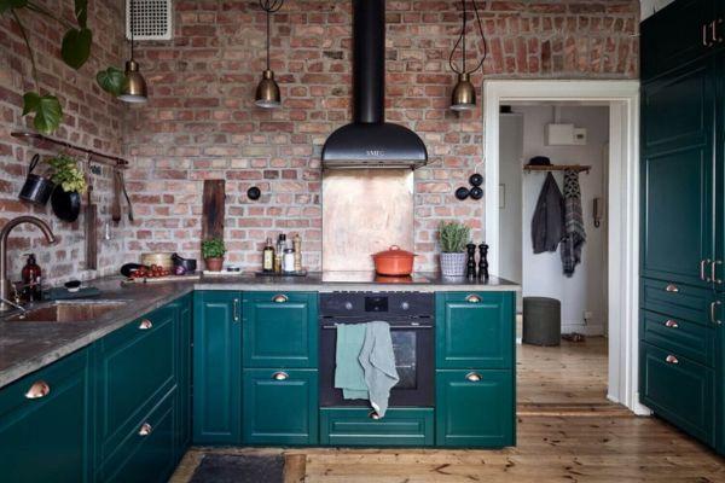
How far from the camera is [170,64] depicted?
3.46 m

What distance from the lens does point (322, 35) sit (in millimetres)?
3455

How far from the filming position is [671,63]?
3080mm

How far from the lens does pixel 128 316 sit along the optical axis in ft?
6.20

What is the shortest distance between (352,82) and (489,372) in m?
2.08

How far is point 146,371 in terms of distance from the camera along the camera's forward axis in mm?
2133

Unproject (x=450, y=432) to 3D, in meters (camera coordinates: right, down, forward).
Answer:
(0.49, 1.07, 2.83)

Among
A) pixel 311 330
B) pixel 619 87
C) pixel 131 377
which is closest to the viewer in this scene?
pixel 131 377

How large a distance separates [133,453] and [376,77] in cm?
246

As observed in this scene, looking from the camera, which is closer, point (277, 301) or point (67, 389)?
point (67, 389)

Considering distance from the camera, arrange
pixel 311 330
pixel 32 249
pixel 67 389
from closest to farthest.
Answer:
pixel 67 389
pixel 32 249
pixel 311 330

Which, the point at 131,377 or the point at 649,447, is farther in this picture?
the point at 649,447

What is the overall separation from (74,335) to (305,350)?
1433 millimetres

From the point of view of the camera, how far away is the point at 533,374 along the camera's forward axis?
13.9 feet

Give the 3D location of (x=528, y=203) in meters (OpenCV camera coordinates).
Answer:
(1.90, -0.43, 5.76)

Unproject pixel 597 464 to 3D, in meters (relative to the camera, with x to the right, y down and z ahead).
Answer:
(1.26, 1.19, 2.70)

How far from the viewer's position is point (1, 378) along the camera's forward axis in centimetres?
116

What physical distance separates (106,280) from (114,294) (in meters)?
0.60

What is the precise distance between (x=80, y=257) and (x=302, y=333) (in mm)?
1340

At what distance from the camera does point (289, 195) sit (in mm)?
3467

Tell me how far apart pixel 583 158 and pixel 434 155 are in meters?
3.12

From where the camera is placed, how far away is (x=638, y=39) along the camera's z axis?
3.44 m

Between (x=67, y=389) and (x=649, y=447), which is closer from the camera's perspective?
(x=67, y=389)
